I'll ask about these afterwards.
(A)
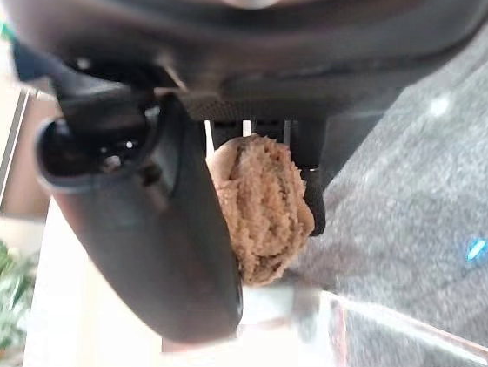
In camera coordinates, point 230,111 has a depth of 3.1 inches.
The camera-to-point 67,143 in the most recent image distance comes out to 2.3 inches.
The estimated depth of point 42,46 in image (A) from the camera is 1.8 inches.
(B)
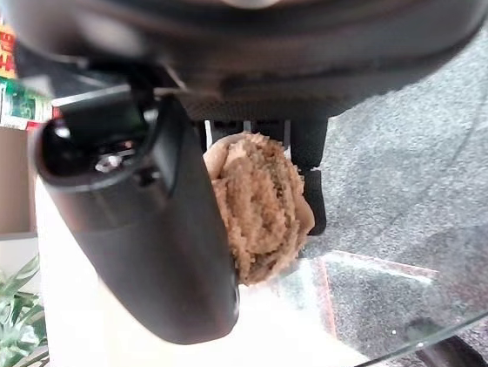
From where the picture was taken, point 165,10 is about 1.7 inches away.
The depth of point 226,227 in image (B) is 3.6 inches.
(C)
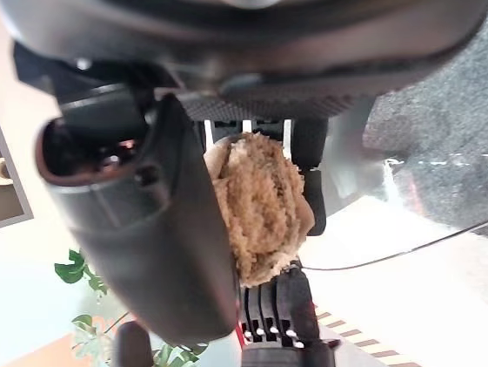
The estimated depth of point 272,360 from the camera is 6.6 inches.
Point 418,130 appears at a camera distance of 22.5 inches.
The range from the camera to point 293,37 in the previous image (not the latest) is 1.9 inches.
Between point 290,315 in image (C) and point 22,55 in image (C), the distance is 6.8 inches.
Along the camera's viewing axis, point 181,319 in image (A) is 3.1 inches out.
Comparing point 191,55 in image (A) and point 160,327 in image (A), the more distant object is point 160,327 in image (A).
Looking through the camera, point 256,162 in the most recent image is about 4.5 inches away.
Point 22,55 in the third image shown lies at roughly 1.9 inches from the camera.
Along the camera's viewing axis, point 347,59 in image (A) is 1.9 inches out.
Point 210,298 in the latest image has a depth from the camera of 3.1 inches.
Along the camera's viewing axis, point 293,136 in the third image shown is 5.3 inches out.
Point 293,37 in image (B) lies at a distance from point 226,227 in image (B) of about 2.4 inches.
